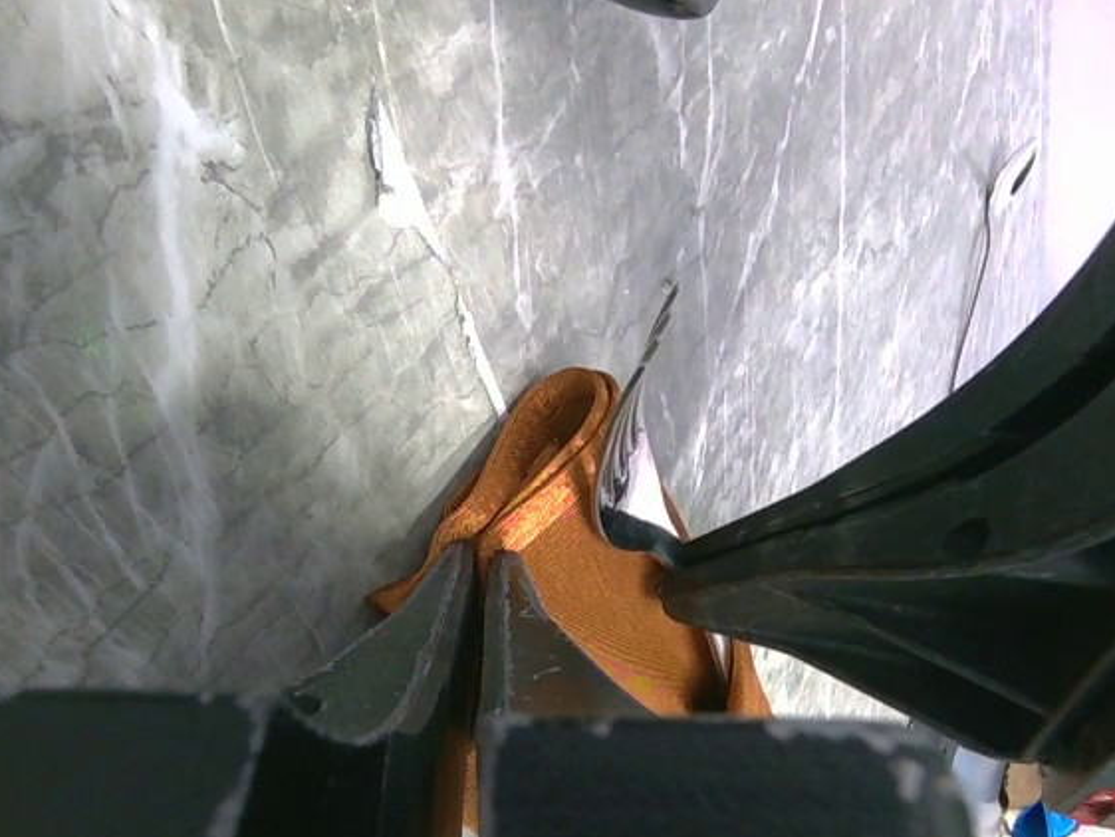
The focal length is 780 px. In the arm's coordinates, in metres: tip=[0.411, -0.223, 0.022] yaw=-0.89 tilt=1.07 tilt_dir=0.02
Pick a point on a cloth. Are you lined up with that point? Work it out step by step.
Cloth: at (528, 504)
Going straight down, the gripper lands at: (450, 559)
Offset right in the picture: about 0.008 m
Offset up in the picture: about 0.012 m
Picture right, in the arm's axes = (cos(yaw), sin(yaw)) = (cos(-0.89), sin(-0.89)) = (0.629, -0.777)
Picture up, in the arm's axes = (-sin(yaw), cos(yaw)) = (0.777, 0.629)
Move = offset right * picture right + offset up * picture up = 0.008 * (0.629, -0.777) + 0.012 * (0.777, 0.629) = (0.014, 0.001) m
New position = tip + move = (0.411, -0.223) + (0.014, 0.001) = (0.425, -0.222) m
Length of the move = sqrt(0.014^2 + 0.001^2) = 0.014 m
Lined up (within 0.02 m)? 0.014 < 0.02, so yes
